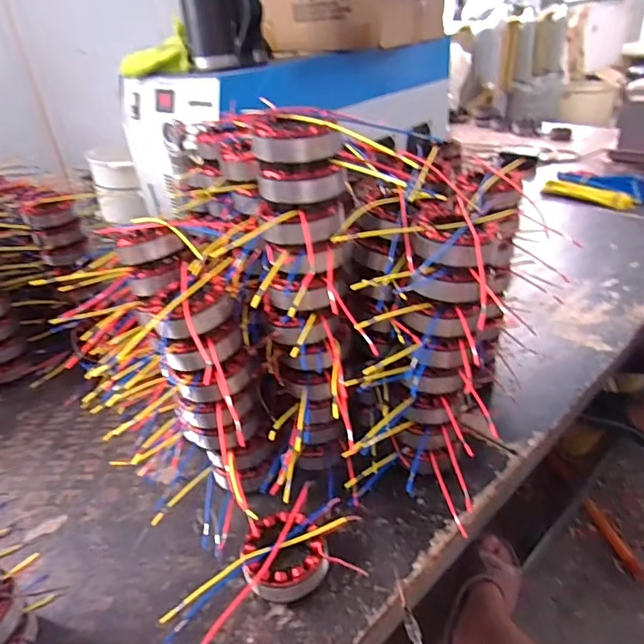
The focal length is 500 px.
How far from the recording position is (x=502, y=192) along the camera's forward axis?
0.61 meters

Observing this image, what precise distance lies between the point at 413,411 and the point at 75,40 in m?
1.49

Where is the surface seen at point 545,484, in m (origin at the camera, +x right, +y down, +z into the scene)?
(0.525, 0.382, 1.162)

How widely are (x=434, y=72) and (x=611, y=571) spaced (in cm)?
118.7

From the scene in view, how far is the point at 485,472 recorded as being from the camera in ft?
2.01

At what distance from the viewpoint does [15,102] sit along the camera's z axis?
137.4cm

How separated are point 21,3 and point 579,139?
5.811 ft

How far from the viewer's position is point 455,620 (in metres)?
0.79

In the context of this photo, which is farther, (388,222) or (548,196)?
(548,196)

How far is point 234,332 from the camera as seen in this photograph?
53.5 centimetres

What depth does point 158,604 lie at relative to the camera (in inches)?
20.05

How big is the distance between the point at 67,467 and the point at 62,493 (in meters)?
0.05

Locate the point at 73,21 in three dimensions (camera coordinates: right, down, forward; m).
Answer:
(-0.706, -0.853, 1.409)

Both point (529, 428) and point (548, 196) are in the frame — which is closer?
point (529, 428)

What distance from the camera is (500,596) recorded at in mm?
771

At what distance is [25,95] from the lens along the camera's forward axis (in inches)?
54.70

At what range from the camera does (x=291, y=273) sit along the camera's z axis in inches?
20.57

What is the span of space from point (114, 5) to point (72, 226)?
97.3cm

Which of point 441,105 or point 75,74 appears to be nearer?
point 441,105

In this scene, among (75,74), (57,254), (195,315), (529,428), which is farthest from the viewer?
(75,74)

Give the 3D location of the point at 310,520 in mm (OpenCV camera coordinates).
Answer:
(-12, 216, 540)

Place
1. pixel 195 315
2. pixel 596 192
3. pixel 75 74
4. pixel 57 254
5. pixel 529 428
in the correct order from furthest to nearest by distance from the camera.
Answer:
pixel 75 74 → pixel 596 192 → pixel 57 254 → pixel 529 428 → pixel 195 315

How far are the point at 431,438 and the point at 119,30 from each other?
5.056 feet
